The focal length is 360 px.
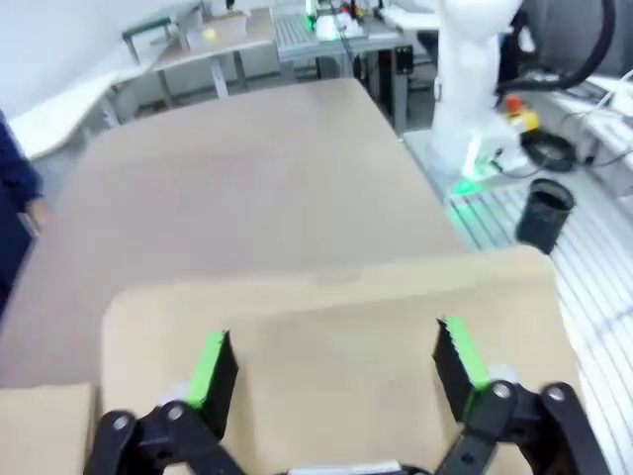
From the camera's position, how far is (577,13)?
1866 millimetres

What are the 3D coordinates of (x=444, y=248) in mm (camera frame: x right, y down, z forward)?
(134, 6, 360)

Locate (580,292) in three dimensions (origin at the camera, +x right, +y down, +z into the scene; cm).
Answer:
(41.2, 7.8, 45.0)

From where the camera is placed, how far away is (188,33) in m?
1.431

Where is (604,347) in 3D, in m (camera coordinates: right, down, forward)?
(0.414, 0.151, 0.379)

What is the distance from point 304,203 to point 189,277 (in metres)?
0.161

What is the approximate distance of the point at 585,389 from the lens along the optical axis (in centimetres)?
34.8

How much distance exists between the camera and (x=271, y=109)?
0.631m

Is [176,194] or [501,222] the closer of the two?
[176,194]

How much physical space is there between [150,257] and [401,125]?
1.762 meters

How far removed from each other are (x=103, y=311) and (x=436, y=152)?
0.619m

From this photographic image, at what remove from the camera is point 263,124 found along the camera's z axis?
591 mm

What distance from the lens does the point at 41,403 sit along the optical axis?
6.95 inches

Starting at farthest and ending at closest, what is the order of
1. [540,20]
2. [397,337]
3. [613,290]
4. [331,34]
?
[540,20]
[331,34]
[613,290]
[397,337]

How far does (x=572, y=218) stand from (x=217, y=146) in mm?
651

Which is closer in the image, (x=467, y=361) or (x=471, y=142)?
(x=467, y=361)

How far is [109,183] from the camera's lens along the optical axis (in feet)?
1.718

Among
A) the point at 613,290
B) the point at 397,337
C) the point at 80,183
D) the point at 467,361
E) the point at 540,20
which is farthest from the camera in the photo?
the point at 540,20

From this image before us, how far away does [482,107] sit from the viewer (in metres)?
0.551

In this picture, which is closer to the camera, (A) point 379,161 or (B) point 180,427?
(B) point 180,427

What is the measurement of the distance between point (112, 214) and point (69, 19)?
108.67 inches

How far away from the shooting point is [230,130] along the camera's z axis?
58.7 cm

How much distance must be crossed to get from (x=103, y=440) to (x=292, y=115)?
0.599m
